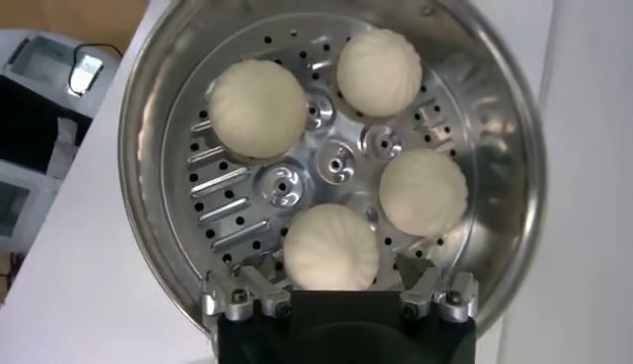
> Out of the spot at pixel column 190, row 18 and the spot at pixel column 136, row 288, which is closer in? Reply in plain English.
The spot at pixel column 190, row 18, I think.
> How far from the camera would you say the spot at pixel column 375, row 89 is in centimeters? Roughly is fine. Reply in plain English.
The spot at pixel column 375, row 89 sits about 27cm away.
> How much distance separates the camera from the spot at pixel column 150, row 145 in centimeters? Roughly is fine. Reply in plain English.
Looks like 22cm.
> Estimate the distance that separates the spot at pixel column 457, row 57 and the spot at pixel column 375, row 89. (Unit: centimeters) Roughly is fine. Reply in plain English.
I'd say 8cm.
